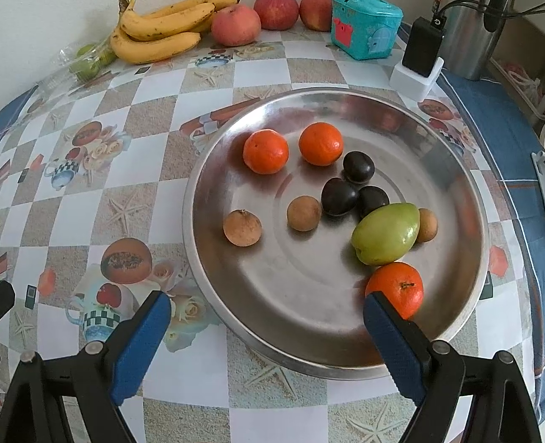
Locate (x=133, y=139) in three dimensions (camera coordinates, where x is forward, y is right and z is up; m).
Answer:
(0.246, -0.152, 0.090)

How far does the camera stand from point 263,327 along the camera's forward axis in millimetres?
147

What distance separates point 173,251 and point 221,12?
0.333m

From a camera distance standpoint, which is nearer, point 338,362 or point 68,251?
point 338,362

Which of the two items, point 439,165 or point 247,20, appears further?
point 247,20

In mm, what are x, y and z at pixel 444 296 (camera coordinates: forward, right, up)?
(156, 127, -55)

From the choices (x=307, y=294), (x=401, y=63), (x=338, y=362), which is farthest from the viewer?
(x=401, y=63)

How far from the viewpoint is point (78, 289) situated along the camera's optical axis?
0.178 meters

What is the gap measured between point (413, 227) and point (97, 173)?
0.297 meters

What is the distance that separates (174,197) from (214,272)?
0.090 meters

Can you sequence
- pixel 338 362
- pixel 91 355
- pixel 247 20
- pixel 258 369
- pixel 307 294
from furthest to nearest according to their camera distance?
pixel 247 20 → pixel 307 294 → pixel 258 369 → pixel 338 362 → pixel 91 355

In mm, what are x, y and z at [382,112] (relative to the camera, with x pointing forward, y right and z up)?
(214, 104, 103)

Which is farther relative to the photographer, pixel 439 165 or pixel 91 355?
pixel 439 165

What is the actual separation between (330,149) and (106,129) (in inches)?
10.40

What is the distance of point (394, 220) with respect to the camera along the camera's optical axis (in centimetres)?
15.4

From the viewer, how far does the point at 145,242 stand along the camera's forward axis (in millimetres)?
196

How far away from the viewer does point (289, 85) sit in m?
0.266

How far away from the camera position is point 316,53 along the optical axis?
0.982 ft

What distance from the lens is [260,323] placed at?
14.9 centimetres

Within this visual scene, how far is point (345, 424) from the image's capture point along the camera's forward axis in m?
0.132

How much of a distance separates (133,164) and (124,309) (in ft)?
0.470

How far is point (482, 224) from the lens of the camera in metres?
0.154

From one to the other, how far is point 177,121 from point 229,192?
0.117m
